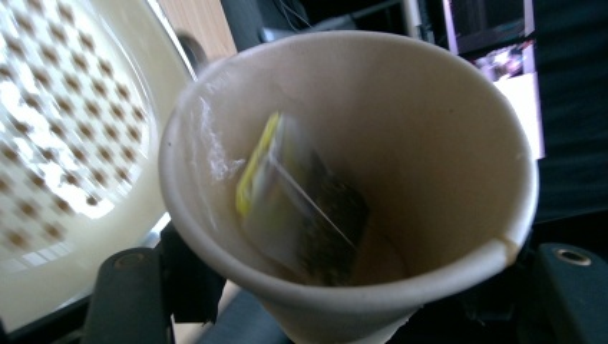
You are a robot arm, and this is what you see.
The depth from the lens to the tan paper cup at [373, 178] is 12.7 cm.
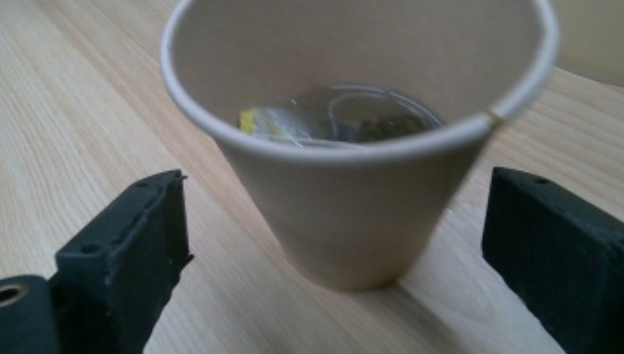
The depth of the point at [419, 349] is 11.6 cm.
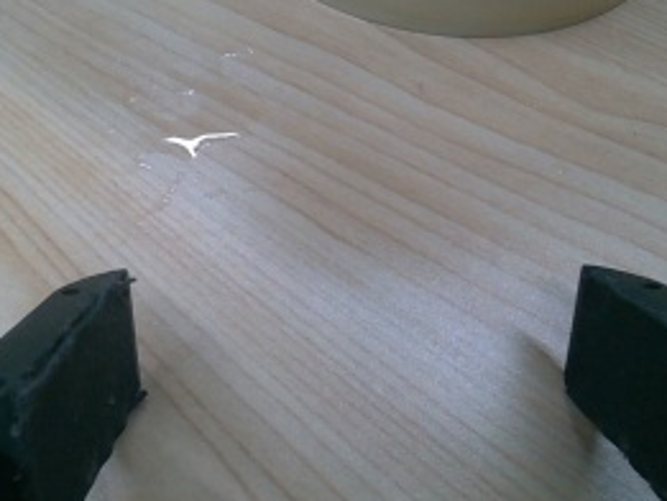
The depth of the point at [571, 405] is 10.2 cm.
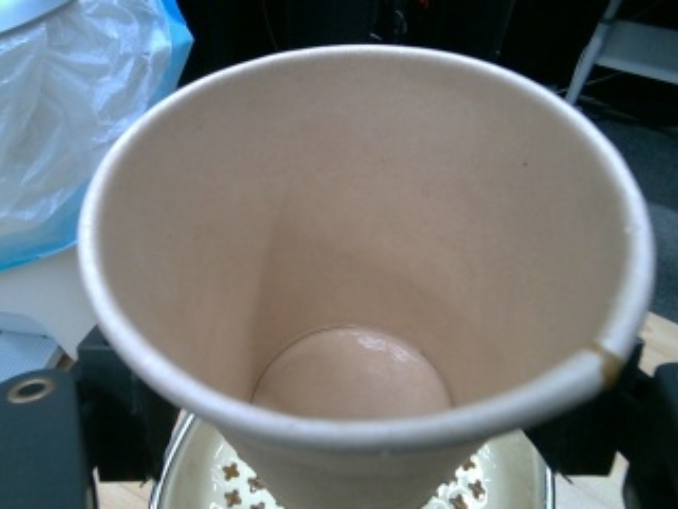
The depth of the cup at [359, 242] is 12.6 cm.
